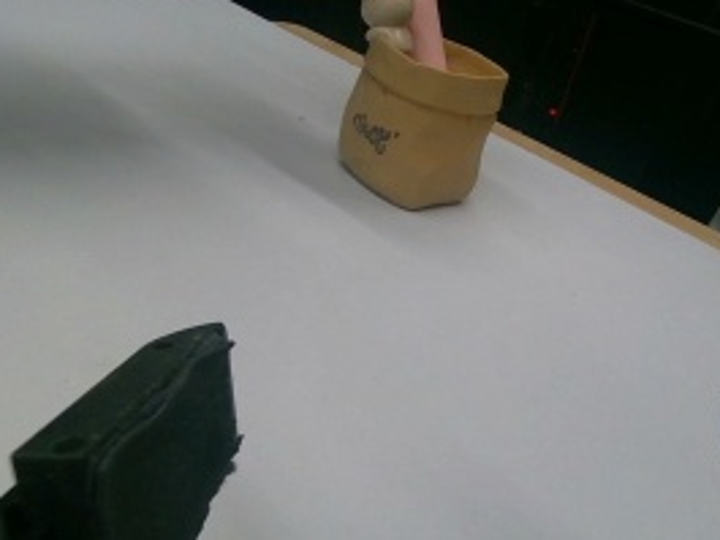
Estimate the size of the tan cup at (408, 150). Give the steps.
True size ~ 7.1 cm
Edge pixels: (392, 201), (435, 69)
Size in the image = sqrt((435 - 392)**2 + (201 - 69)**2) = 139 px
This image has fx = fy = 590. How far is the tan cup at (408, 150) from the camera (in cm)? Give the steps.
Depth = focal length * true size / size in the image = 590 * 7.1 / 139 = 30.1 cm
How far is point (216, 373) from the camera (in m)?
0.084
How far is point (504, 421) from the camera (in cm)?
20.9
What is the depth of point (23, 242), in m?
0.223
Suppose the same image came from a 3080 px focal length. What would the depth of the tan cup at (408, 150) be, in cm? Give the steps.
Depth = focal length * true size / size in the image = 3080 * 7.1 / 139 = 157.3 cm
